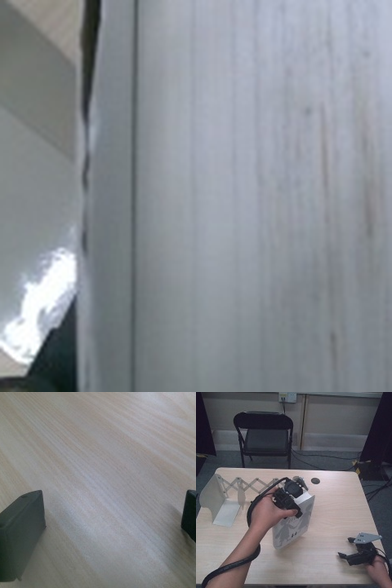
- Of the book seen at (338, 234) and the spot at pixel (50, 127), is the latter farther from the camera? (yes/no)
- Yes
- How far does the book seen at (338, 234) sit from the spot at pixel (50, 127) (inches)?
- 10.0 in
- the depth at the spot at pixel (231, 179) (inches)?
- 2.7 in
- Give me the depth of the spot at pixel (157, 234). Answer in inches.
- 2.7 in
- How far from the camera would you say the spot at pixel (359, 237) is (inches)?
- 2.6 in
